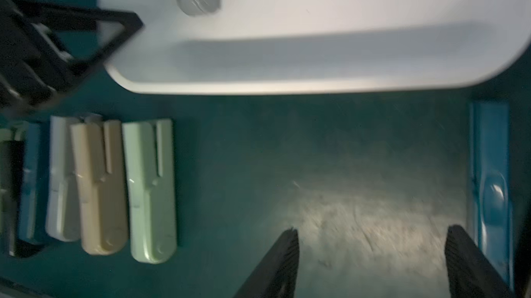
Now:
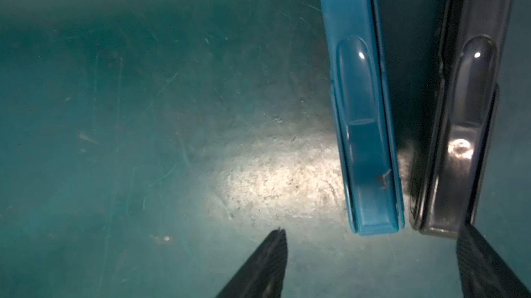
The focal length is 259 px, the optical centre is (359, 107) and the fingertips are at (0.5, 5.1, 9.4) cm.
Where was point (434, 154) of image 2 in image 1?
out of view
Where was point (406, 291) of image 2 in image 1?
out of view
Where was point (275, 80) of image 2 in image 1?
[424, 176]
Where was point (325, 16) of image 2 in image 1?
[481, 161]
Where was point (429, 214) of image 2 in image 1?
out of view
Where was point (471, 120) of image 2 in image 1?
out of view
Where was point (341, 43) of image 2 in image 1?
[488, 177]
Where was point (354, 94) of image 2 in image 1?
[492, 208]
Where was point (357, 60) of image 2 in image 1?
[497, 189]
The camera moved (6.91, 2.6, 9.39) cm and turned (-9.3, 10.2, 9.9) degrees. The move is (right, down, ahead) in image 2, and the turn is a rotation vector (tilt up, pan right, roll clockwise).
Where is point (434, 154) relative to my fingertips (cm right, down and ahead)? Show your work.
Same point in image 1: out of view, so can't triangulate
Depth ≈ 11.8 cm
Right of the camera = (x − centre x) × depth / focal length = (434 − 359) × 11.8 / 259 = 3.4 cm
Down from the camera = (y − centre y) × depth / focal length = (154 − 107) × 11.8 / 259 = 2.1 cm
From the fingertips = (right, down, depth) − fingertips = (3.4, 2.1, 11.8) − (0.5, 5.1, 9.4) = (2.9, -3.0, 2.4) cm
Between the fingers? no
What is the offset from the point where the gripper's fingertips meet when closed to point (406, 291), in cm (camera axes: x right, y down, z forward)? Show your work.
Same point in image 1: out of view, so can't triangulate
Depth ≈ 16.4 cm
Right of the camera ≈ 3.0 cm
Down from the camera ≈ 10.9 cm
From the fingertips = (right, down, depth) − fingertips = (3.0, 10.9, 16.4) − (0.5, 5.1, 9.4) = (2.5, 5.8, 7.0) cm
Between the fingers? no
